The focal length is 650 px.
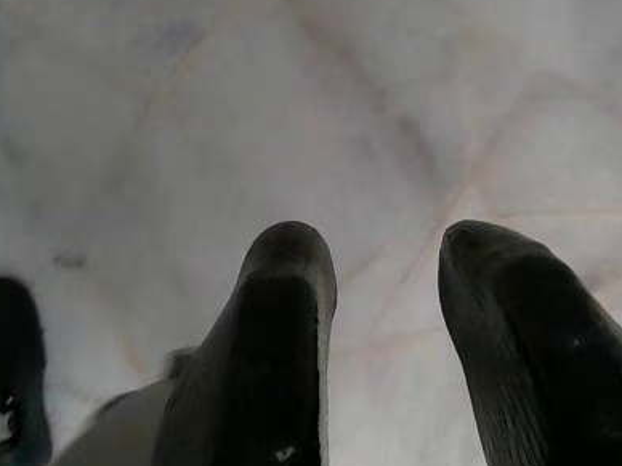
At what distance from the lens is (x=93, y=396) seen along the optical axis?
658mm

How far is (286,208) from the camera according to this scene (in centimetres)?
66.2

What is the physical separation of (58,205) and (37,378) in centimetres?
17.2

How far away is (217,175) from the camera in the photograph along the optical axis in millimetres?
664

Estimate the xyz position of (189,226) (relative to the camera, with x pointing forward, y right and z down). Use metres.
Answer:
(0.662, -0.123, -0.007)

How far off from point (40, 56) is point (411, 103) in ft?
1.287

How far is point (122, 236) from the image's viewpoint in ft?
2.171

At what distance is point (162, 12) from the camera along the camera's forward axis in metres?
0.672

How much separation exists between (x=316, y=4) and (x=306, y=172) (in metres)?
0.180

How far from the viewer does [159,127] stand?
667 millimetres

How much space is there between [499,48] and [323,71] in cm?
18.8

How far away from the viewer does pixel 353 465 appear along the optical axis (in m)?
0.658

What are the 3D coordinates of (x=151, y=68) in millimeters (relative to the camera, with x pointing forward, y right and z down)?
(670, -167, -173)

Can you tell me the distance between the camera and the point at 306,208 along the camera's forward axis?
66.2 cm

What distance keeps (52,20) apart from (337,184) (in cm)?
34.9

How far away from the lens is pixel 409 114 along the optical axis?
66.6cm

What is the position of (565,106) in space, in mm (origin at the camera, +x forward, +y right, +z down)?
(666, 266, -133)

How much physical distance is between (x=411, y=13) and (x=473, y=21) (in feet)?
0.219
